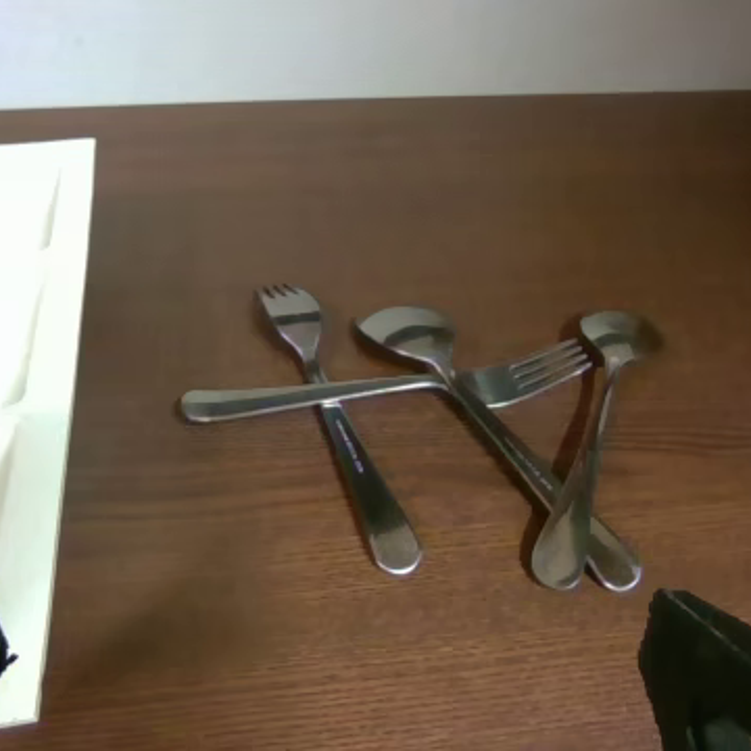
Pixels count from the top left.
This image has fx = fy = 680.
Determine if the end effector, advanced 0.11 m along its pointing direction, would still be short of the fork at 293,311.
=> Yes
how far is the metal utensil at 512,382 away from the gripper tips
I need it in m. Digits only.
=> 0.253
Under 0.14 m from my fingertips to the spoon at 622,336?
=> No
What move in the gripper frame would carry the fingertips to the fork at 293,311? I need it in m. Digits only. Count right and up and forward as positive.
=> [-0.012, -0.047, 0.264]
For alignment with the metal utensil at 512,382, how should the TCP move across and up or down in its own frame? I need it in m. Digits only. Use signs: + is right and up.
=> [0.095, -0.069]
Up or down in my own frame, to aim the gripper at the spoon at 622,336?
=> down
